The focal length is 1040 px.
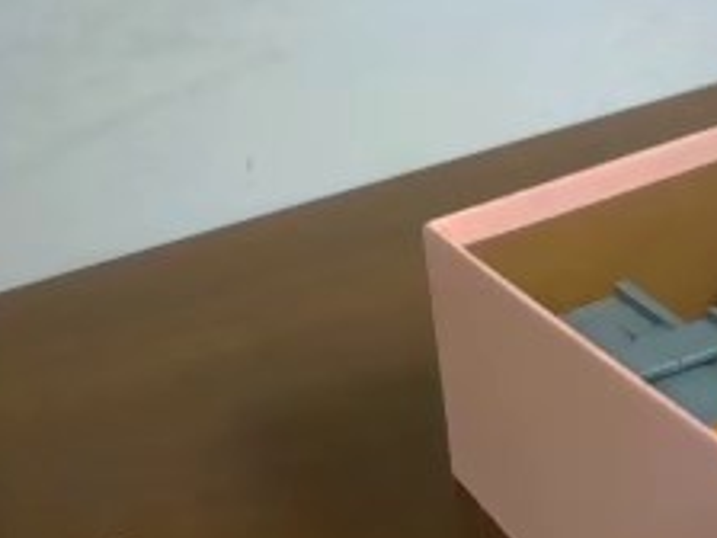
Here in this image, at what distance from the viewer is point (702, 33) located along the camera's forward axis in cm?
69.8

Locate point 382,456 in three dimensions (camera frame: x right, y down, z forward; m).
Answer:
(0.008, 0.073, 0.408)

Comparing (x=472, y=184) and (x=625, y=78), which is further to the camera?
(x=625, y=78)

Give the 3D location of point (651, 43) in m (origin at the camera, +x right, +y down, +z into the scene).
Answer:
(0.176, -0.137, 0.688)

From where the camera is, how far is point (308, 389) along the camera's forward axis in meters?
0.46

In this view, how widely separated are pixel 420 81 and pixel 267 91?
0.09 metres

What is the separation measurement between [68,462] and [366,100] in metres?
0.30

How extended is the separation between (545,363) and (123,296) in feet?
1.08

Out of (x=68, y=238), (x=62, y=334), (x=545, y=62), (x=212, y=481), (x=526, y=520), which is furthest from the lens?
(x=545, y=62)

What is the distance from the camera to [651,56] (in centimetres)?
69.2

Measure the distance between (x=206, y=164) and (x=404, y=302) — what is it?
6.58 inches

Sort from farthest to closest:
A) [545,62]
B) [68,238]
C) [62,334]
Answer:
[545,62], [68,238], [62,334]

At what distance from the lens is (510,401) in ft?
1.05

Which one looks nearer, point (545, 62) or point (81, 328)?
point (81, 328)

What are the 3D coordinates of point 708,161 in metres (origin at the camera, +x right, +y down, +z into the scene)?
(0.114, -0.035, 0.371)

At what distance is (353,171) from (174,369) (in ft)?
0.69

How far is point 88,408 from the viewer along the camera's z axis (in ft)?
1.54

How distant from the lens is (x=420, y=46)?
63.6 cm

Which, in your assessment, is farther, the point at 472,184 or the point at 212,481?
the point at 472,184

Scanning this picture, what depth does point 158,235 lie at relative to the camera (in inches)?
24.40

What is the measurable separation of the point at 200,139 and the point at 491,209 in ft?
0.97

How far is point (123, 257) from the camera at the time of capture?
2.025ft

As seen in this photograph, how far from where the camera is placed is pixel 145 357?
505 millimetres
